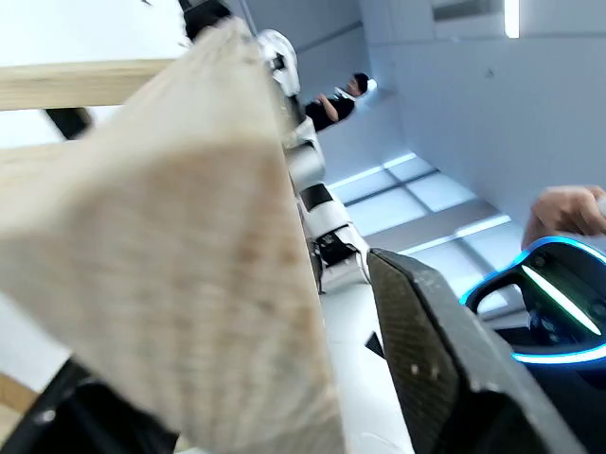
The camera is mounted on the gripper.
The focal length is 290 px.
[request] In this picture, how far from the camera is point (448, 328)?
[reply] Somewhere near 2.2 inches.
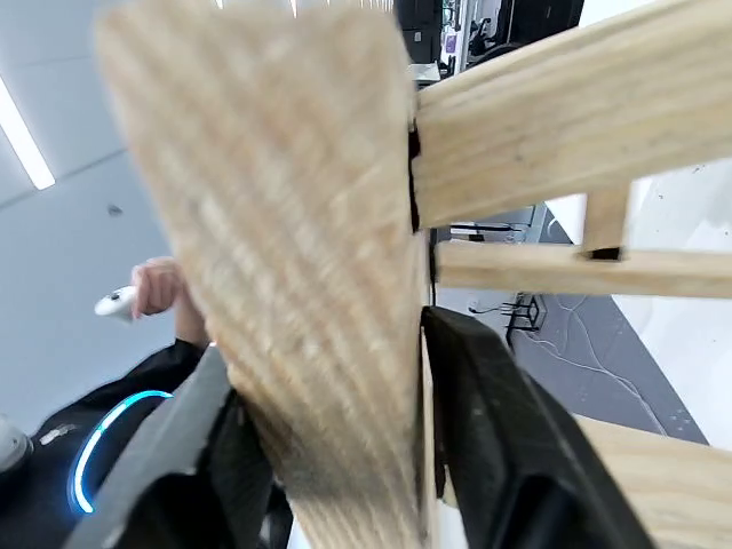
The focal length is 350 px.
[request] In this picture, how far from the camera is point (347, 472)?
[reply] Somewhere near 2.7 inches.
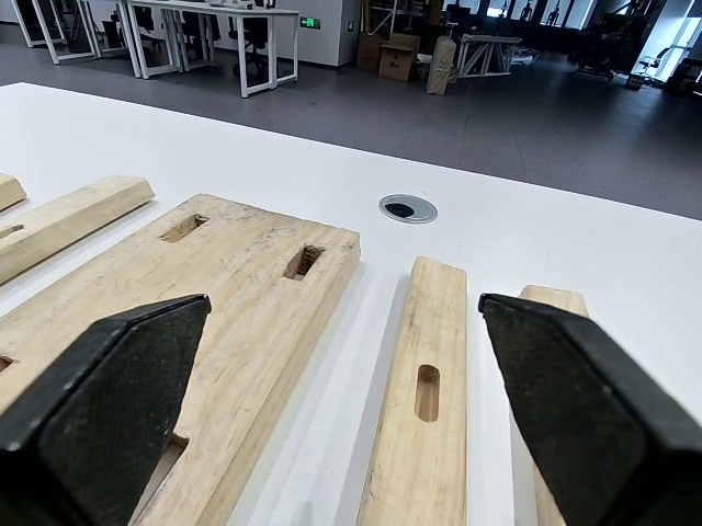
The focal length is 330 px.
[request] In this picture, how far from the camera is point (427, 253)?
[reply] Somewhere near 11.0 inches.
